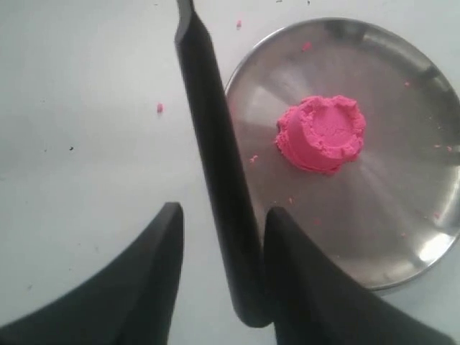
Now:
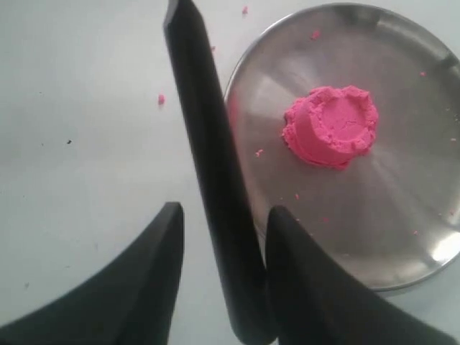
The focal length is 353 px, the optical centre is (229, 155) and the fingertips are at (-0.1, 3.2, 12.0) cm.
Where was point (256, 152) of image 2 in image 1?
[251, 157]
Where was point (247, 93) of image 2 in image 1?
[242, 102]
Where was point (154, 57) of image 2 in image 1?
[154, 67]
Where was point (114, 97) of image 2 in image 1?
[115, 105]
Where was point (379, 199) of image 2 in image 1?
[368, 202]
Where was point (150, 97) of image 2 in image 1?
[150, 105]
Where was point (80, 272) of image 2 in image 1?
[81, 274]
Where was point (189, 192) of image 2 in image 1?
[187, 196]
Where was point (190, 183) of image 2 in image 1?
[188, 188]
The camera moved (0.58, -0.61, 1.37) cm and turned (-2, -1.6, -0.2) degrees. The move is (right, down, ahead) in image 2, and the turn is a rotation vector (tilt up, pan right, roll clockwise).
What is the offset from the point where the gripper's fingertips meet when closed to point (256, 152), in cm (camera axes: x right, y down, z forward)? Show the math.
Match in image 1: (251, 157)
Lens distortion: small
Corrected for the turn = (251, 157) rotated by (2, 1.6, 0.2) degrees = (261, 145)
Disparity in y = 145 - 152 = -7 px, too small to triangulate
Depth ~ 33.0 cm
Right of the camera = (x - centre x) * depth / focal length = (256 - 229) * 33.0 / 353 = 2.5 cm
Down from the camera = (y - centre y) * depth / focal length = (152 - 155) * 33.0 / 353 = -0.3 cm
Offset = (right, down, depth) - fingertips = (2.5, -0.3, 33.0) - (-0.1, 3.2, 12.0) = (2.6, -3.5, 21.0) cm
Between the fingers? no
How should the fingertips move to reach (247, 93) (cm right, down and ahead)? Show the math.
Match in image 1: (242, 102)
Lens distortion: small
Corrected for the turn = (242, 102) rotated by (2, 1.6, 0.2) degrees = (252, 89)
Disparity in x = 252 - 247 = 5 px, too small to triangulate
Depth ~ 34.5 cm
Right of the camera = (x - centre x) * depth / focal length = (247 - 229) * 34.5 / 353 = 1.8 cm
Down from the camera = (y - centre y) * depth / focal length = (93 - 155) * 34.5 / 353 = -6.1 cm
Offset = (right, down, depth) - fingertips = (1.8, -6.1, 34.5) - (-0.1, 3.2, 12.0) = (1.9, -9.3, 22.5) cm
Between the fingers? no
